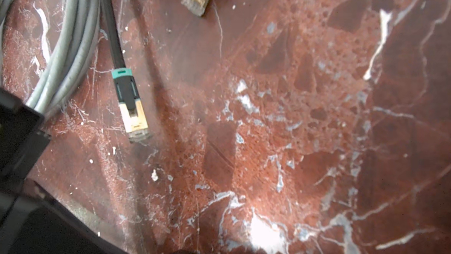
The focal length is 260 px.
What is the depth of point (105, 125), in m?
0.181
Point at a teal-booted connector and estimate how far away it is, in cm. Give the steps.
Location: (128, 96)
Endpoints: (119, 68), (140, 141)
Size in pixels = √((140 - 119)² + (141 - 68)²) = 76 px
True size ≈ 4.4 cm
Distance from the camera = focal length · true size / size in pixels = 260 · 4.4 / 76 = 15.1 cm
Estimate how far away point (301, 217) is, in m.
0.112
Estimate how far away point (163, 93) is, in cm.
15.7
